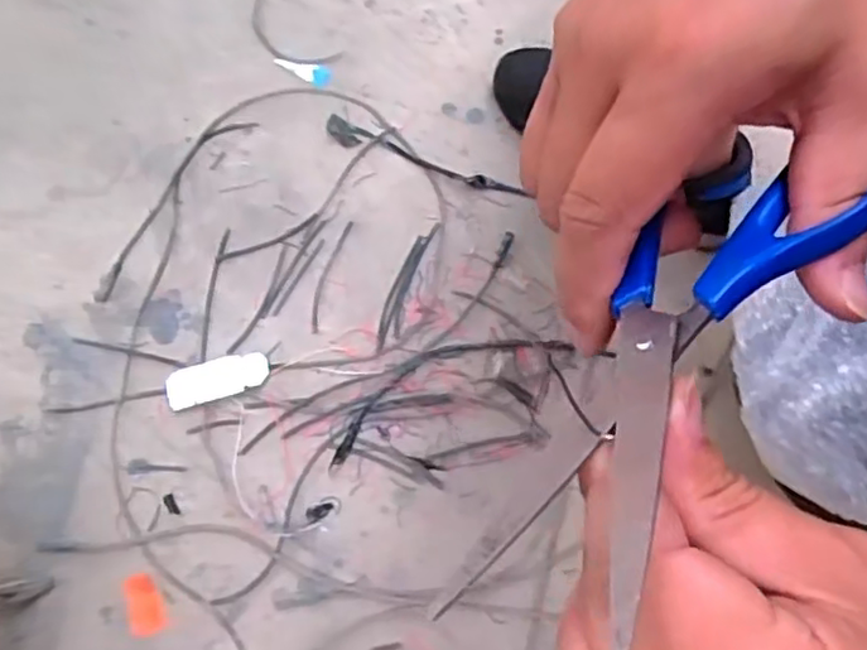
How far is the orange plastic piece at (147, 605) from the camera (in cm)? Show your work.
Edges: (140, 573), (150, 636)
True size: about 5.5 cm
Size in the image = sqrt((150 - 140)^2 + (636 - 573)^2) = 64 px
Focal length: about 770 px
Distance = focal length * true size / size in the image = 770 * 5.5 / 64 = 66.2 cm
